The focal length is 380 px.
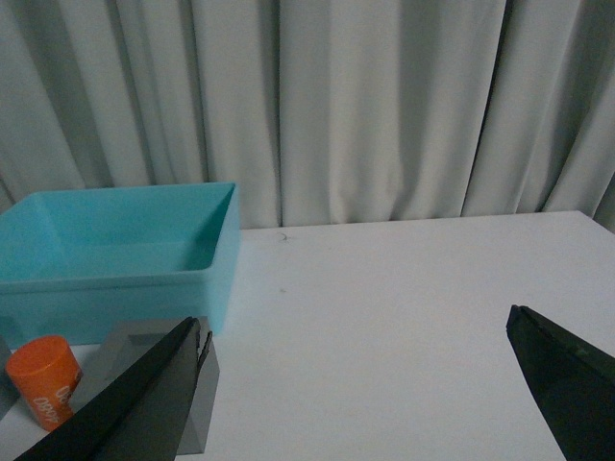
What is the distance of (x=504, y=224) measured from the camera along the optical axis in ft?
2.234

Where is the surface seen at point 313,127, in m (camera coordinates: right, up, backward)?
(0.009, 0.162, -0.573)

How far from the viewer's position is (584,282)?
0.537 meters

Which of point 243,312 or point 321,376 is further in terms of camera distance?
point 243,312

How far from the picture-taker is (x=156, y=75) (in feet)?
1.697

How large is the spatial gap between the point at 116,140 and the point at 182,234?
0.574 feet

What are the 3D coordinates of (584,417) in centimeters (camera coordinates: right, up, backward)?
(5.6, -3.7, -7.7)

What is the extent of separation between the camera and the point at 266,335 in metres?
0.466

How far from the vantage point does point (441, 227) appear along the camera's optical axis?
681mm

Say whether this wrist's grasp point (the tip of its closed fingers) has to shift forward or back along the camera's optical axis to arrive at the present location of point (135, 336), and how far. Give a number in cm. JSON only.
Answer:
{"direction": "forward", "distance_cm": 25.6}

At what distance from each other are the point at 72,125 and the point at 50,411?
41.7 cm

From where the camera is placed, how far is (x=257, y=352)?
17.43 inches

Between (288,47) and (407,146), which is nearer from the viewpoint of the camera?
(288,47)

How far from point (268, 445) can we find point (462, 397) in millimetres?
198

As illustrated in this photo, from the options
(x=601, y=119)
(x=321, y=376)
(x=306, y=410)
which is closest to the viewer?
(x=306, y=410)

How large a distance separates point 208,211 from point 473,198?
46.1 cm

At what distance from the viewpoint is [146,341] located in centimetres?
35.9

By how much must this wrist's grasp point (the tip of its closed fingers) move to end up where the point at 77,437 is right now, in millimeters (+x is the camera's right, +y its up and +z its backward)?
(-45, -11, 39)

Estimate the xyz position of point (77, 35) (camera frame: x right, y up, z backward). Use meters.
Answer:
(-0.294, 0.256, -0.483)

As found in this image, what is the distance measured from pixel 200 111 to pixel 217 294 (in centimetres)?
29.3

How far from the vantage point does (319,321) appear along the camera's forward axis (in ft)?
1.593

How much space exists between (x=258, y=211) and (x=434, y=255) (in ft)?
0.998

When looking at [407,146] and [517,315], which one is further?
[407,146]

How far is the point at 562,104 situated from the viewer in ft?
1.966

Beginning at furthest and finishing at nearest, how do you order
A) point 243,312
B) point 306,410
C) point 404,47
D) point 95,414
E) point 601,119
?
point 601,119, point 404,47, point 243,312, point 306,410, point 95,414

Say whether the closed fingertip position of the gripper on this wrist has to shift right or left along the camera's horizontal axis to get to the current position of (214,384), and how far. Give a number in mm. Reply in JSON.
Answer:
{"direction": "left", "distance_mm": 104}

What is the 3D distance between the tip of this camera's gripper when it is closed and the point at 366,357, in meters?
0.357
